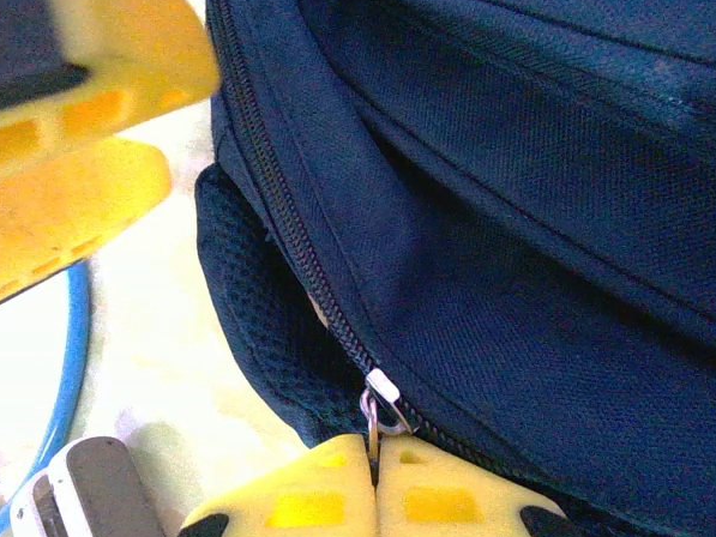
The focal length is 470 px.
> How far from the surface at column 711, row 427 is the backpack near column 529, row 287? No need to be exact.
Around 4cm.
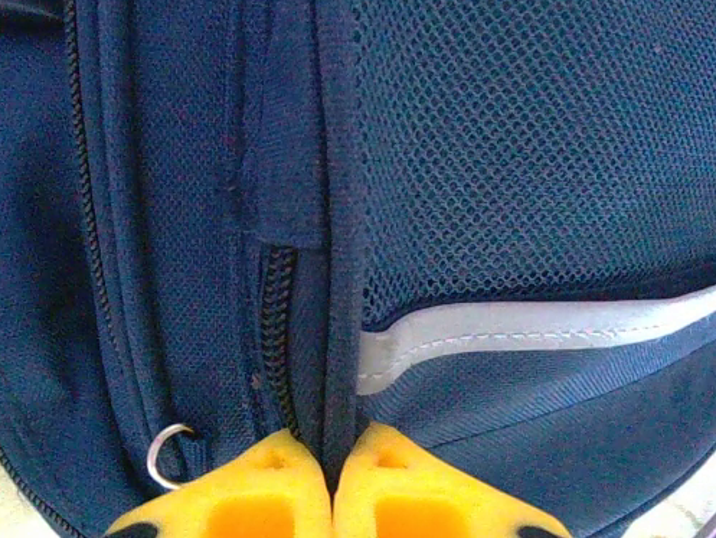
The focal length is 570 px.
> How far from the zipper near column 277, row 325 is the surface at column 133, row 277? No need to be exact.
Around 3cm.
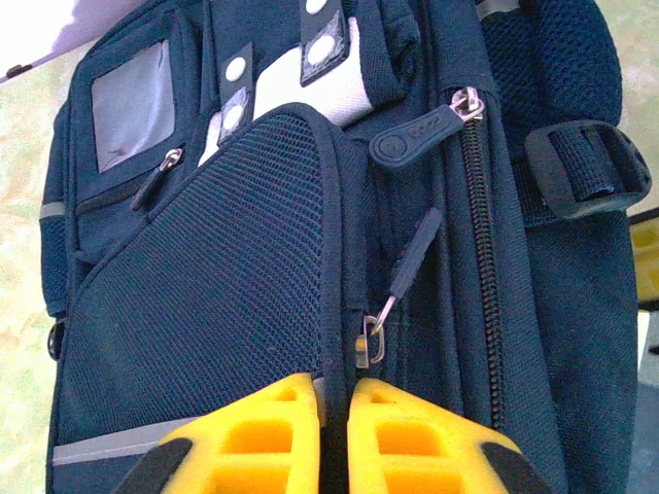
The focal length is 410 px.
> How far from the surface at column 446, row 270 is the surface at column 188, row 397? No need to be exact.
Around 10cm.
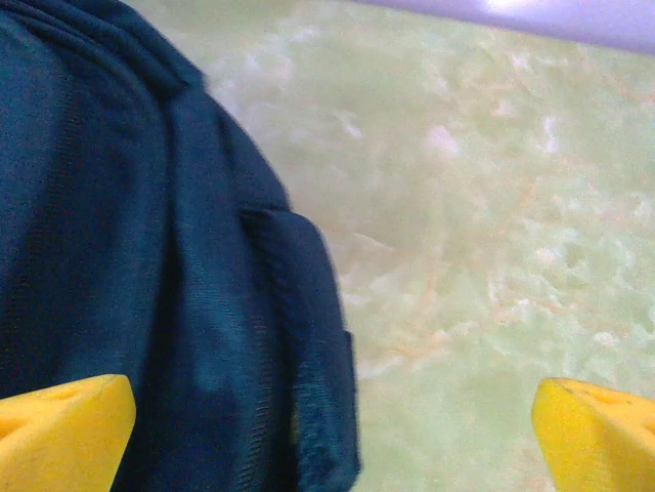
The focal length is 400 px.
> How far from the surface at column 94, row 428 is the surface at column 586, row 272? No need to be exact.
Around 23cm.
